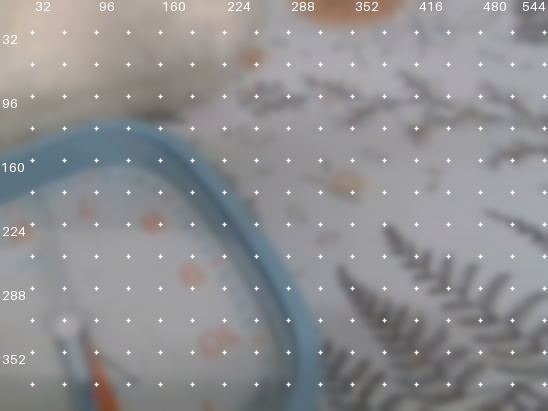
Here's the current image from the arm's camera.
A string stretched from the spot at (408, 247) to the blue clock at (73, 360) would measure 10.1cm.
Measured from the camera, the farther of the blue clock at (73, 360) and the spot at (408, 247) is the spot at (408, 247).
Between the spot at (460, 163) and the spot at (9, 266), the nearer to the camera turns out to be the spot at (9, 266).
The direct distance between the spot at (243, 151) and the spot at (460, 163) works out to 6.5cm.
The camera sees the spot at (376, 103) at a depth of 23.4cm.
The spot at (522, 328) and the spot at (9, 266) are 12.7cm apart.
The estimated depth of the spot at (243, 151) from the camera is 22.0cm.
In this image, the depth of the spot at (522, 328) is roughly 18.5cm.
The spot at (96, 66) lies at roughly 16.8cm from the camera.
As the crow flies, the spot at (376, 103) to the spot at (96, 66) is 10.1cm.
